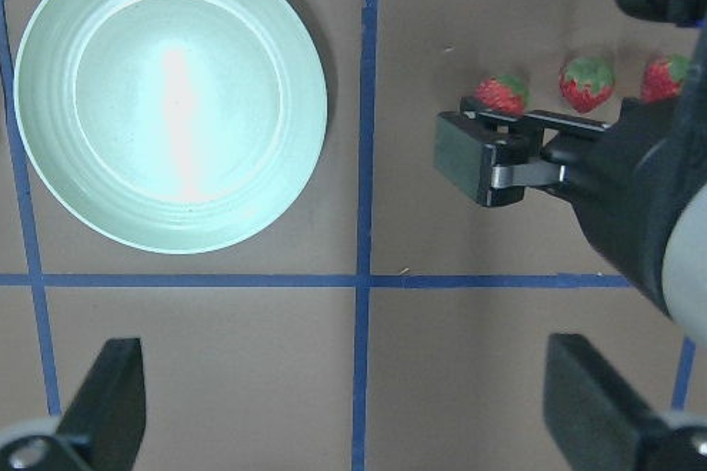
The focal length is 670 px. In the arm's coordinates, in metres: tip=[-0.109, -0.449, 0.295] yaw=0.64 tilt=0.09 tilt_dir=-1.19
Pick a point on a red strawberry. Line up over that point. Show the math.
Red strawberry: at (587, 77)
Spot straight below the gripper: (333, 114)
Error right in the picture ≈ 0.154 m
Error up in the picture ≈ 0.025 m
Picture right, in the arm's axes = (cos(yaw), sin(yaw)) = (cos(0.64), sin(0.64)) = (0.802, 0.597)
Picture up, in the arm's axes = (-sin(yaw), cos(yaw)) = (-0.597, 0.802)
Move = error right · picture right + error up · picture up = 0.154 · (0.802, 0.597) + 0.025 · (-0.597, 0.802) = (0.109, 0.112) m
Target = tip + move = (-0.109, -0.449) + (0.109, 0.112) = (0.000, -0.337) m
Distance to move = √(0.109² + 0.112²) = 0.156 m
Lined up to begin with (within 0.02 m)? 0.156 ≥ 0.02, so no
